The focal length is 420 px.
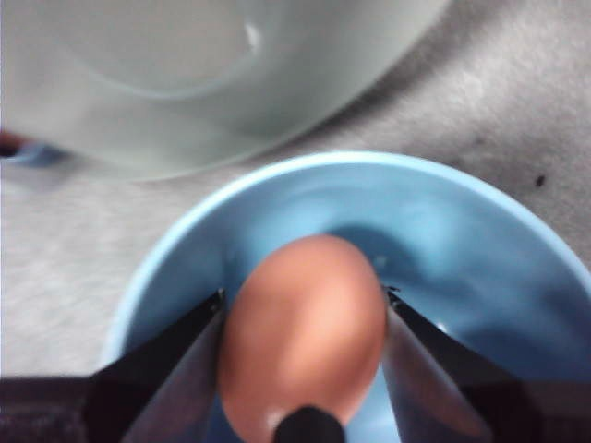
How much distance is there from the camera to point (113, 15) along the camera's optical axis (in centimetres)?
16.6

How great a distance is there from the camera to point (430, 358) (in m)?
0.09

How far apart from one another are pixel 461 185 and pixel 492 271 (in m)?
0.03

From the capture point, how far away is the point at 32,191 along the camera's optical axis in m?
0.18

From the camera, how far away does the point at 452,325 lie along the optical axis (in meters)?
0.13

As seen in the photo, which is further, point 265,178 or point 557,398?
point 265,178

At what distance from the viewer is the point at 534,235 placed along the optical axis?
0.299ft

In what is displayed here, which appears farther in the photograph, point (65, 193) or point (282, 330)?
point (65, 193)

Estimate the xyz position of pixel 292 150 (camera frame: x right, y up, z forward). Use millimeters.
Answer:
(-4, 27, 159)

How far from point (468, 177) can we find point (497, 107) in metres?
0.07

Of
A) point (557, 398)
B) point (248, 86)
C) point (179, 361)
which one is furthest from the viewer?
point (248, 86)

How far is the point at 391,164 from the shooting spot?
0.315ft

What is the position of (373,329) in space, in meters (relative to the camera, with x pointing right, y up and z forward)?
(0.018, -0.027, 0.105)

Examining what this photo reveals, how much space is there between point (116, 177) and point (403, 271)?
0.398 feet

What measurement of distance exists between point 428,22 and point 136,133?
0.375ft

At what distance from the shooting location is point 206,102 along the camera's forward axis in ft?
0.52

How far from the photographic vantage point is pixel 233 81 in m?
0.16

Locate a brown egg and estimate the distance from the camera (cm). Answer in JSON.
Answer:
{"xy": [305, 323], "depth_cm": 9.8}
